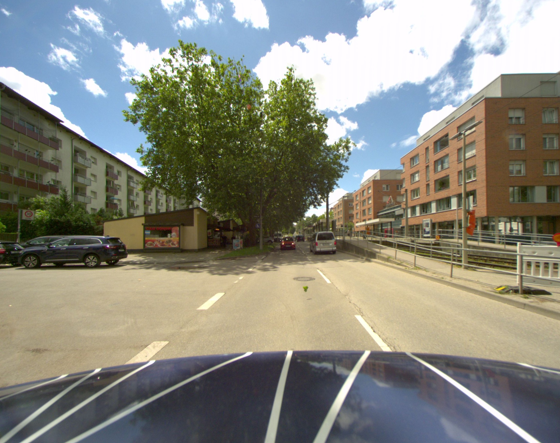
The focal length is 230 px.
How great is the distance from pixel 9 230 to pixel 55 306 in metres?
25.3

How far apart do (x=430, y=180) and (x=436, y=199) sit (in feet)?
10.6

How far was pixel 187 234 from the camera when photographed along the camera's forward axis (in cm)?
2232

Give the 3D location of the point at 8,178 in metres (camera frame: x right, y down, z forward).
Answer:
(-26.40, -4.12, 24.08)

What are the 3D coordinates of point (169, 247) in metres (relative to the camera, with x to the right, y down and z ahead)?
(-10.03, 2.48, 21.41)

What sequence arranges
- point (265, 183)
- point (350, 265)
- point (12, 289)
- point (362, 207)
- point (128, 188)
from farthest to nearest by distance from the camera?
point (362, 207)
point (128, 188)
point (265, 183)
point (350, 265)
point (12, 289)

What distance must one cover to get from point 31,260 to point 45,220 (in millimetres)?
9946

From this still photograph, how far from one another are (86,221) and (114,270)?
1297 cm

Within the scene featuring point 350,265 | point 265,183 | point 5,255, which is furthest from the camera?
point 265,183

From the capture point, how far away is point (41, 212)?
1937cm

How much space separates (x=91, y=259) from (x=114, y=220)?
17.0 m

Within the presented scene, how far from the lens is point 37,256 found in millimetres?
12064

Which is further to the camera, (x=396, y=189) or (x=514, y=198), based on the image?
(x=396, y=189)

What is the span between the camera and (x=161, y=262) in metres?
15.4

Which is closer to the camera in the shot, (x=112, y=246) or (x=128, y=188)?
(x=112, y=246)

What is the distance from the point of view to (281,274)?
10.0m

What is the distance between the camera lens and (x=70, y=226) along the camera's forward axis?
2025 cm

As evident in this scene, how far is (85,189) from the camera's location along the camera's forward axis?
121 feet

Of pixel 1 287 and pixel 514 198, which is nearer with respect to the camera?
pixel 1 287

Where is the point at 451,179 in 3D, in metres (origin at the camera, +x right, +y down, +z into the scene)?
(22.25, -5.31, 29.10)

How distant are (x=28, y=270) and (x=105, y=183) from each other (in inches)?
1401

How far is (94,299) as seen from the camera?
6.45m

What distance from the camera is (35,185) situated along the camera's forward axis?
26976mm
